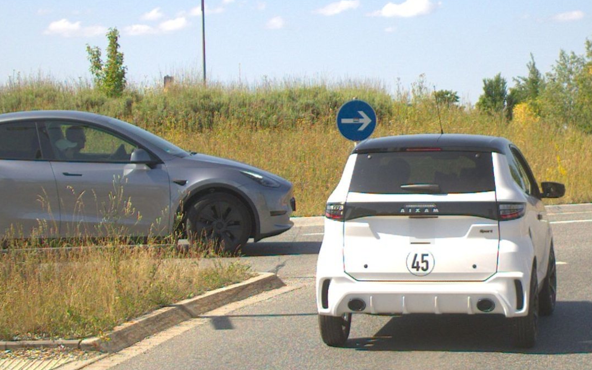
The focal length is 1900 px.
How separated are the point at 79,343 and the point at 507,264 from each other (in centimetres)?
295

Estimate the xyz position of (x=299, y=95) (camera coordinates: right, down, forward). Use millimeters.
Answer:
(63, -1574, 33740)

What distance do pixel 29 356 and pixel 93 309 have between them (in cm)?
99

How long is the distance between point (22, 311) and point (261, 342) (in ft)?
5.63

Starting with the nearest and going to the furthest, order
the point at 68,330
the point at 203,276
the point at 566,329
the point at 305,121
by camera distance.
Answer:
1. the point at 68,330
2. the point at 566,329
3. the point at 203,276
4. the point at 305,121

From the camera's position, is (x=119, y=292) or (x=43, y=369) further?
(x=119, y=292)

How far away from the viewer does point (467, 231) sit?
12.9 m

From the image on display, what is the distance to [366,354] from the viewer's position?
12910 mm

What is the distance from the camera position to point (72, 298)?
532 inches

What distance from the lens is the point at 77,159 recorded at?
21.7 m

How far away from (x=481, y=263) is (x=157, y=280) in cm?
360

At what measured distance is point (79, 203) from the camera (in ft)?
66.5

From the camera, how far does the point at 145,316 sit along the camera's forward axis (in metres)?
14.1

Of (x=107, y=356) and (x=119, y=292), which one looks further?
(x=119, y=292)

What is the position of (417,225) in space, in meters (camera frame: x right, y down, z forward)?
(0.83, 0.28, 12.93)

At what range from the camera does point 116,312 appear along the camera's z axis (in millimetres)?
14044

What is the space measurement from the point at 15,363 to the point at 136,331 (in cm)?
118

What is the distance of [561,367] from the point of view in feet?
40.3

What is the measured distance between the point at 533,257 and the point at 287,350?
5.94 ft

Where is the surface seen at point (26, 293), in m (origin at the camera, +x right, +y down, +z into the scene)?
(-2.04, 0.81, 14.38)

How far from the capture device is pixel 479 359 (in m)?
12.5

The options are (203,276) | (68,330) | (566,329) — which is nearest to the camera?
(68,330)

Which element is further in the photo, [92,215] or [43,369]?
[92,215]
